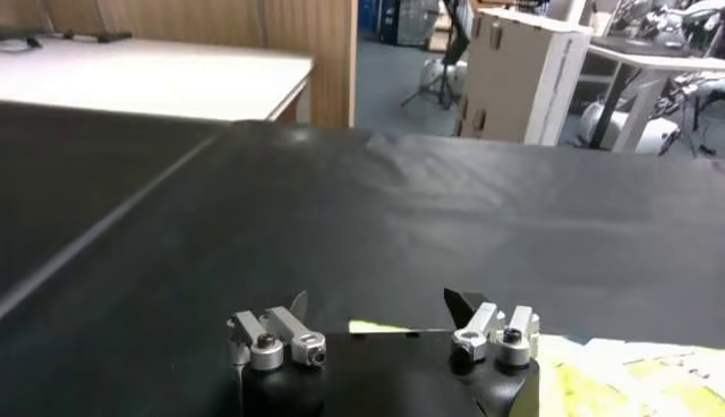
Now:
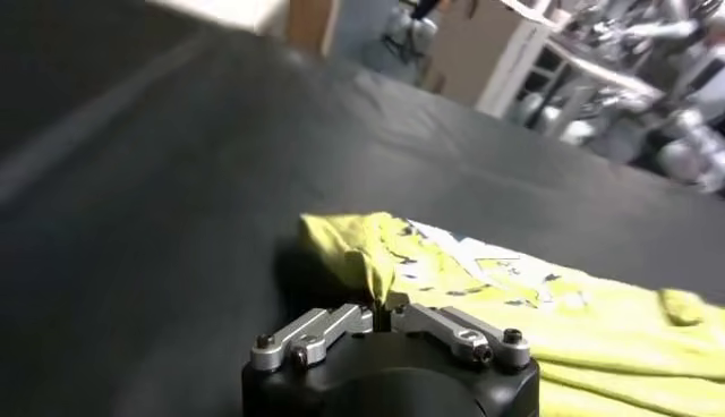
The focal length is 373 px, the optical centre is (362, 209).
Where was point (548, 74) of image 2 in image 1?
[605, 79]
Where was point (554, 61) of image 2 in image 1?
[608, 65]
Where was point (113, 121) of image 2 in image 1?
[86, 259]
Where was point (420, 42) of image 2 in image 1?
[457, 84]
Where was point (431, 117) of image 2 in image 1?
[462, 165]
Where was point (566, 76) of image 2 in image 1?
[626, 76]
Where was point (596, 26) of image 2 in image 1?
[648, 16]
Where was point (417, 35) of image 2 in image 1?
[453, 79]
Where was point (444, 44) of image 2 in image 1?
[477, 79]
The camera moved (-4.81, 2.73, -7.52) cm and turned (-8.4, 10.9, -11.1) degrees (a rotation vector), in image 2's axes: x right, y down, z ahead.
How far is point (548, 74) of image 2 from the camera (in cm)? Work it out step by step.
Same point in image 1: (605, 79)
Lens distortion: small
With the camera's turn undone = (605, 79) rotated by (8.4, -10.9, 11.1) degrees = (547, 73)
Disparity in x = 547 - 548 = -1 px, too small to triangulate
Depth ~ 363.0 cm
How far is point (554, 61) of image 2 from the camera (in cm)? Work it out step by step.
Same point in image 1: (608, 65)
Lens distortion: small
With the camera's turn undone = (608, 65) rotated by (8.4, -10.9, 11.1) degrees = (553, 60)
Disparity in x = 553 - 554 = -1 px, too small to triangulate
Depth ~ 355.4 cm
